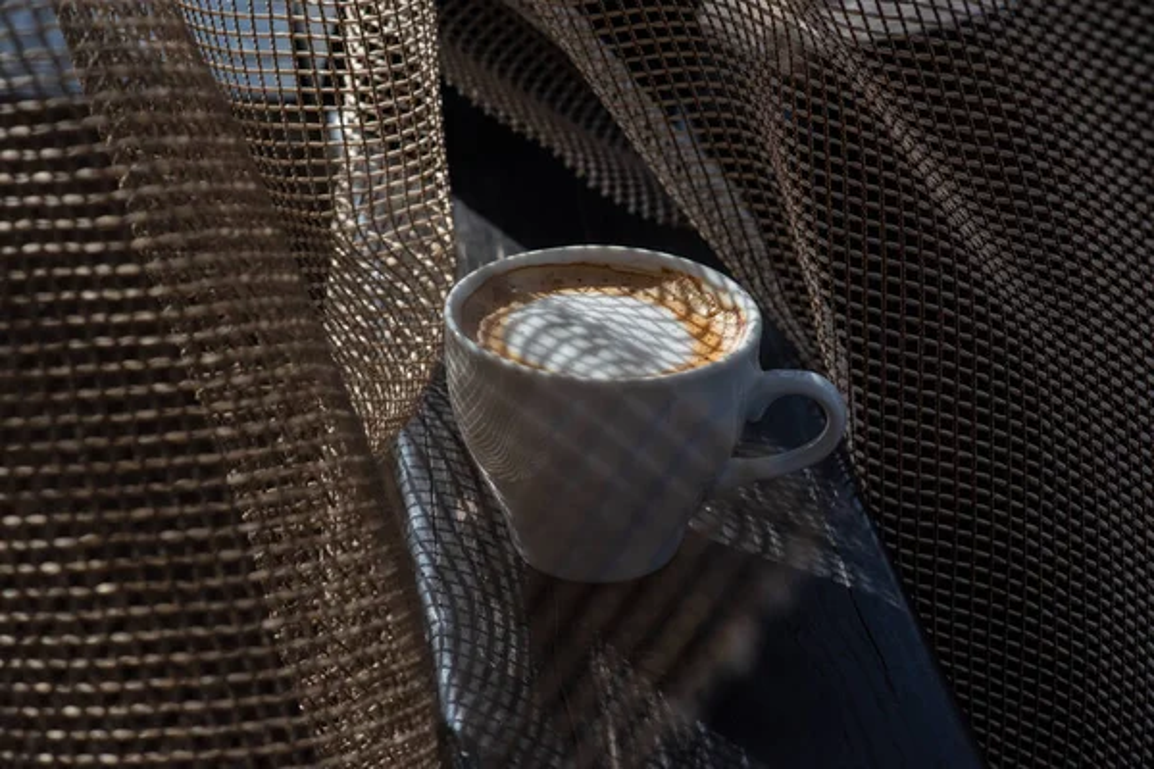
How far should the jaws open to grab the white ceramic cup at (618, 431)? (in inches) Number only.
3.8
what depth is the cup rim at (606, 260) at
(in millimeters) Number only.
669
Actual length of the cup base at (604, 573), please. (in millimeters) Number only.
45
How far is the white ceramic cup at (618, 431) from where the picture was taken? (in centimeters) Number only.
58.6
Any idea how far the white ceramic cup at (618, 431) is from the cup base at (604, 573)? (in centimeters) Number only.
5.7
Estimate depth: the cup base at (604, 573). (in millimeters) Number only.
623
